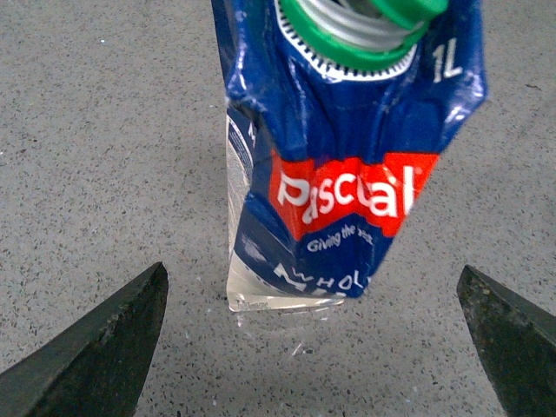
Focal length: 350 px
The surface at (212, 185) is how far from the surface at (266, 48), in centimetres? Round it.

21 centimetres

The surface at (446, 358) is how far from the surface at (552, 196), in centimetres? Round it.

17 centimetres

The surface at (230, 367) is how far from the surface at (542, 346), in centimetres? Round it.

17 centimetres

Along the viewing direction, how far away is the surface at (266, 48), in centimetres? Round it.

6 centimetres

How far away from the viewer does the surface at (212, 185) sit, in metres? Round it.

0.26 metres

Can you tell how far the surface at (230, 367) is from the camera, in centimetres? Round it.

20 centimetres

